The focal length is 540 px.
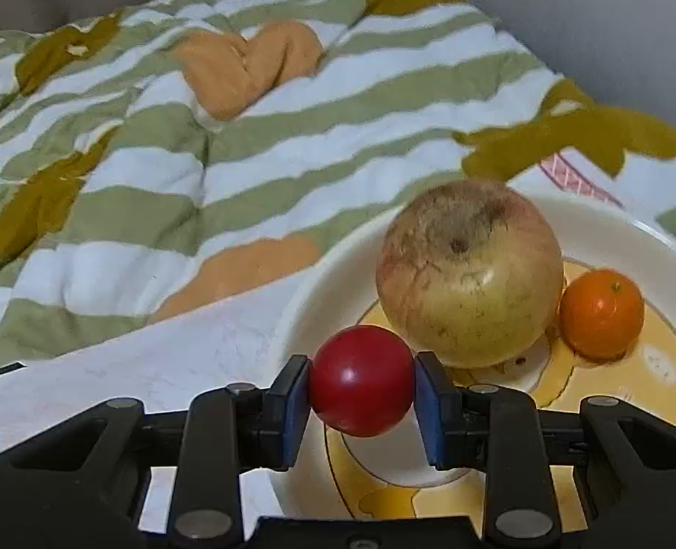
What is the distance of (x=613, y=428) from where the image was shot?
88 millimetres

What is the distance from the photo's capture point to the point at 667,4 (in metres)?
0.58

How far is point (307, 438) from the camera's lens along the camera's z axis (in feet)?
0.63

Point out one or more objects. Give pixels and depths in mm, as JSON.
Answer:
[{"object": "small red fruit", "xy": [363, 380], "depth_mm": 138}]

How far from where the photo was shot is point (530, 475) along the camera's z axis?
0.07 m

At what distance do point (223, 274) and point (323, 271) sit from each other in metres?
0.28

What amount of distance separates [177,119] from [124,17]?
47.1cm

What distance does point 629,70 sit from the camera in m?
0.72

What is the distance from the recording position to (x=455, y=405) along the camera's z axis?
0.365 feet

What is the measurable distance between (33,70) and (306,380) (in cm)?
96.4

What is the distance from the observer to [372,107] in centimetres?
66.0

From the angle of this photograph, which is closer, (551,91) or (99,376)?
(99,376)

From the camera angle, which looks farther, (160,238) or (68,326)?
(160,238)

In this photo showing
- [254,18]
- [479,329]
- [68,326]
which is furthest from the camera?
[254,18]

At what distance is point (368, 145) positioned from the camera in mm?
606

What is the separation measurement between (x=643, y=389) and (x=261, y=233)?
1.297ft

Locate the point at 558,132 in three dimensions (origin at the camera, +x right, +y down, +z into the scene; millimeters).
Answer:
(200, -128, 456)

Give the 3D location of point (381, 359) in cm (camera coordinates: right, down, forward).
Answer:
(1.1, 2.2, 14.1)
